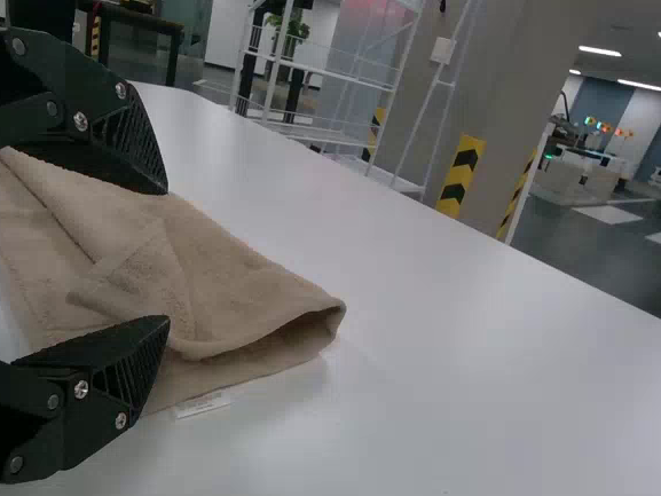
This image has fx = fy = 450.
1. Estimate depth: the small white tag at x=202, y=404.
About 22 cm.
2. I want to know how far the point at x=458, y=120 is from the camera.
About 234 cm.
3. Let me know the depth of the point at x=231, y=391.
About 24 cm.
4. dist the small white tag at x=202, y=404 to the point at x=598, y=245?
About 509 cm.
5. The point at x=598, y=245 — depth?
About 450 cm.
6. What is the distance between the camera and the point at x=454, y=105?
About 234 cm.
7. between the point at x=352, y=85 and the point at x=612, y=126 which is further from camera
The point at x=612, y=126.
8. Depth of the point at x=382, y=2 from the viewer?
About 248 cm.
